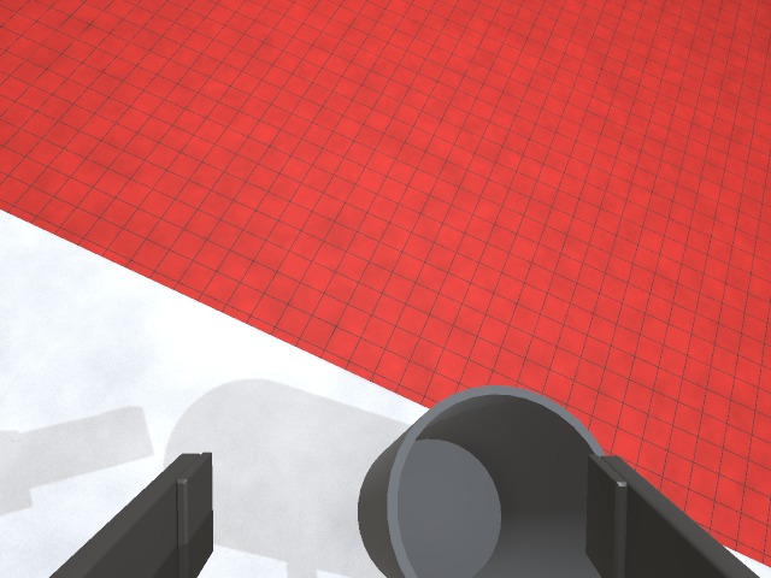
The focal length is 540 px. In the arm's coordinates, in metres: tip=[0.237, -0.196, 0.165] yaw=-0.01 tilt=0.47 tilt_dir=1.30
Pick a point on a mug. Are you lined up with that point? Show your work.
Mug: at (482, 491)
Spot straight below the gripper: (349, 511)
Gap right in the image ≈ 0.065 m
Gap up in the image ≈ 0.010 m
Image right, in the arm's axes = (cos(yaw), sin(yaw)) = (cos(-0.01), sin(-0.01)) = (1.000, -0.010)
Image up, in the arm's axes = (-sin(yaw), cos(yaw)) = (0.010, 1.000)
Move = gap right × image right + gap up × image up = 0.065 × (1.000, -0.010) + 0.010 × (0.010, 1.000) = (0.065, 0.009) m
Goal = tip + move = (0.237, -0.196) + (0.065, 0.009) = (0.302, -0.187) m
Length of the move = √(0.065² + 0.009²) = 0.066 m
Lined up (within 0.02 m)? 0.066 ≥ 0.02, so no
